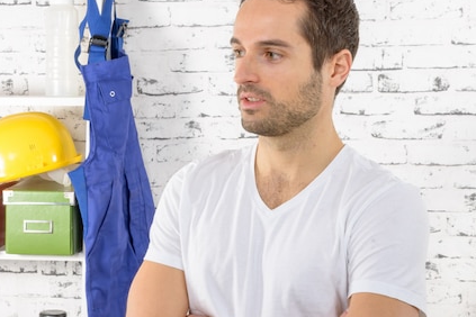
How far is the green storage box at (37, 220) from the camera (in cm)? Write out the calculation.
Endpoints: (42, 175), (42, 255)
Real size ≈ 25.3 cm
Apparent size = 255 − 175 = 80 px
Focal length ≈ 920 px
Distance = focal length × real size ÷ apparent size = 920 × 25.3 ÷ 80 = 290.9 cm
